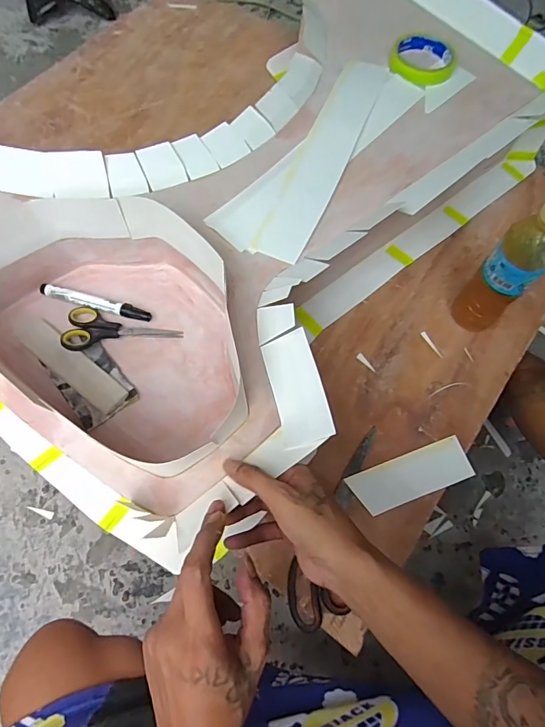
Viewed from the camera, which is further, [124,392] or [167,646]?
[124,392]

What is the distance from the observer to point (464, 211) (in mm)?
695

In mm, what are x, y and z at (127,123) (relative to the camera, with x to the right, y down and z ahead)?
(-255, -422, 759)

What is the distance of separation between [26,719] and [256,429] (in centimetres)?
33.3

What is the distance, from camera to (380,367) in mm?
592

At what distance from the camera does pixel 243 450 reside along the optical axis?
0.412 metres

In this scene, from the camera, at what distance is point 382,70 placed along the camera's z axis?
60.6cm

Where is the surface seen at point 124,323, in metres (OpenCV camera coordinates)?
(-0.184, -0.050, 0.537)

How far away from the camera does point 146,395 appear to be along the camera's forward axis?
1.670 feet

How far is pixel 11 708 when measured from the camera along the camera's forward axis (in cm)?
41.0

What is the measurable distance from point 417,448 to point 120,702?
0.413 metres

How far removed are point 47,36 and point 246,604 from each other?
1.565 m

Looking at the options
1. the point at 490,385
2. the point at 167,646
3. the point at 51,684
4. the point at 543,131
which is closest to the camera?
the point at 167,646

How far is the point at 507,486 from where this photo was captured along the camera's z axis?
77.1 cm

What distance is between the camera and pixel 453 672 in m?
0.300

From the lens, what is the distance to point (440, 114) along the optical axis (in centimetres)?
59.2

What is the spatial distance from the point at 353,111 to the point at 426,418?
41.9 centimetres

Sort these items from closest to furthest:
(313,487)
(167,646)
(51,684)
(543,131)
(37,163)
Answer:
(167,646)
(313,487)
(51,684)
(37,163)
(543,131)

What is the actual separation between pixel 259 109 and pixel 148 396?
39.4 centimetres

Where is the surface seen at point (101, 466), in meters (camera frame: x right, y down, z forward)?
(-0.158, 0.096, 0.400)

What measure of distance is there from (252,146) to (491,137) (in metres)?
0.314

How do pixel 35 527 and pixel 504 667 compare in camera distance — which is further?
pixel 35 527

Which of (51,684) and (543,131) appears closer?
(51,684)
